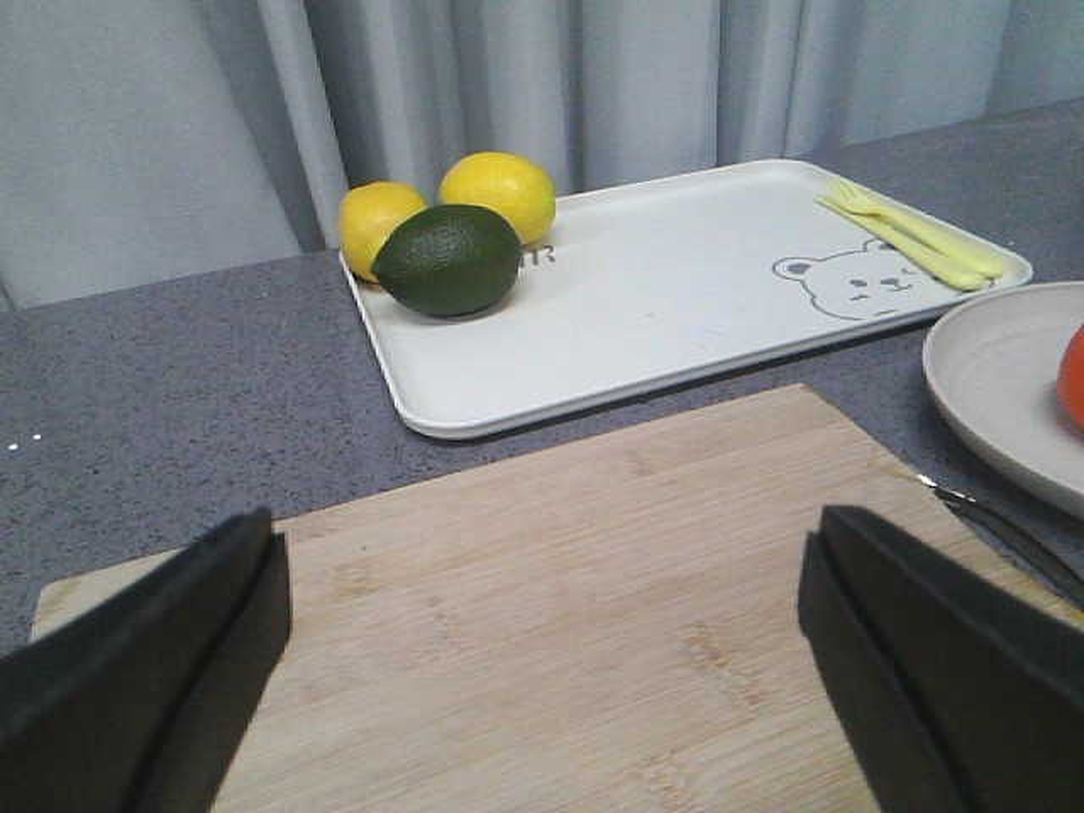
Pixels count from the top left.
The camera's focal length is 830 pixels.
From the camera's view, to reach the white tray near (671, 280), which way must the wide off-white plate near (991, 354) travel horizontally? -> left
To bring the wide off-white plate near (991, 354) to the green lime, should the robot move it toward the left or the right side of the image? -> left
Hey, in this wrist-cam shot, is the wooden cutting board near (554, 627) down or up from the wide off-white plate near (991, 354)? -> down
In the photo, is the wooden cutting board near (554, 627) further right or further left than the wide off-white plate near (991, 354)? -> left
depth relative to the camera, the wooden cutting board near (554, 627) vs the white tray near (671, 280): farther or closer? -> closer
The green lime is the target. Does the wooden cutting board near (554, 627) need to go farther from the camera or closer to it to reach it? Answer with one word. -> farther
